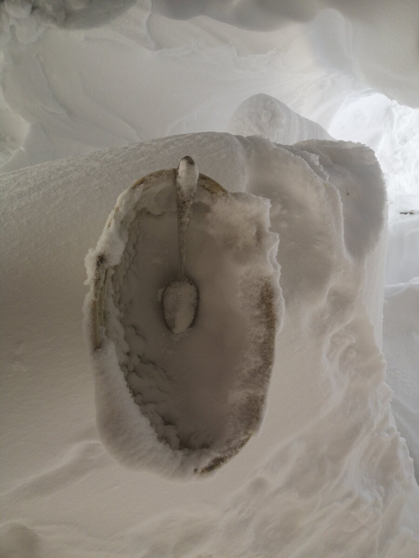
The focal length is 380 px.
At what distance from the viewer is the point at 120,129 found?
1.23 meters

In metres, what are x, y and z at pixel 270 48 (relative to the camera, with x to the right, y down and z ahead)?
(0.17, -0.65, 1.07)

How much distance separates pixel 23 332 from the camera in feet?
1.60

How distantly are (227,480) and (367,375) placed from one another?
1.11 ft

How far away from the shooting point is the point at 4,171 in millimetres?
1133

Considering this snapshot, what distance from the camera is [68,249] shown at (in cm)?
52

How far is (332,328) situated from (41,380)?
473mm

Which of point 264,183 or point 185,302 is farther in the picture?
point 264,183

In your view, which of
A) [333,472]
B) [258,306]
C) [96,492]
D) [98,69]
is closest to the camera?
[258,306]

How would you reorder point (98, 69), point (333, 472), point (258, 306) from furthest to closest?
point (98, 69) → point (333, 472) → point (258, 306)

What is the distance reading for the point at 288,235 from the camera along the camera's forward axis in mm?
635

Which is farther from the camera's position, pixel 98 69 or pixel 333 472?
pixel 98 69

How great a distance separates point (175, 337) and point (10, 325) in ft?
0.70

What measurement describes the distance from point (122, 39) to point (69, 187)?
64cm

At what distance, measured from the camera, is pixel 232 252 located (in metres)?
0.47

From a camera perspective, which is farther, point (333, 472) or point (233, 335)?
point (333, 472)

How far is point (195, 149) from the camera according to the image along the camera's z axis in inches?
25.0

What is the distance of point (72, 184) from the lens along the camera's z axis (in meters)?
0.59

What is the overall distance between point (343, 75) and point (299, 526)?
1.29 m

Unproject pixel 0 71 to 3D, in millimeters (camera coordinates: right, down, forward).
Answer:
(-591, -587, 1072)

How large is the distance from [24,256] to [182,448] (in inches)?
12.9

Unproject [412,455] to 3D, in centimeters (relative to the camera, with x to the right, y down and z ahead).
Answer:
(57, 50, 107)

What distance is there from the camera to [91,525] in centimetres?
65
